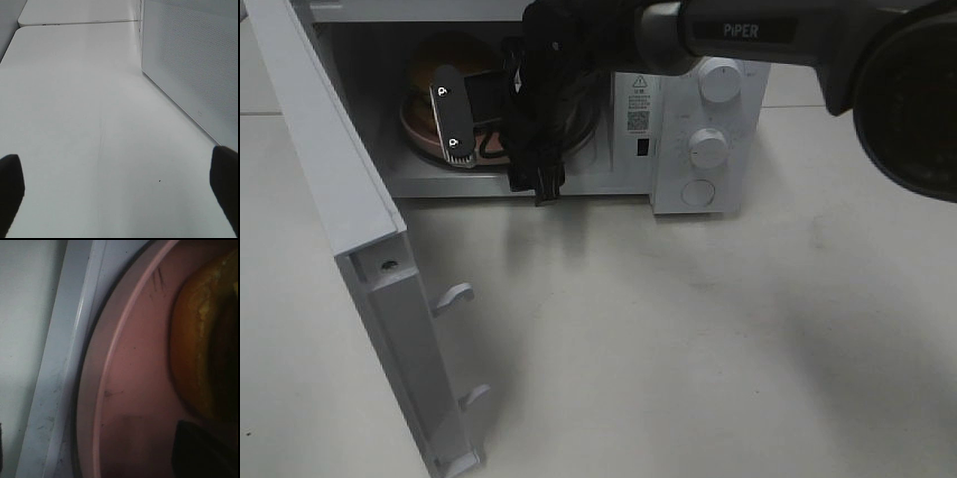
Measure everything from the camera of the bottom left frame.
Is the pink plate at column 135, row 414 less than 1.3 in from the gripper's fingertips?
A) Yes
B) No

B) No

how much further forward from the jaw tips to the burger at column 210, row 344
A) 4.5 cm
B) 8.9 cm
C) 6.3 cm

C) 6.3 cm

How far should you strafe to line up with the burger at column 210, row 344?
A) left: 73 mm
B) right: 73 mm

B) right: 73 mm

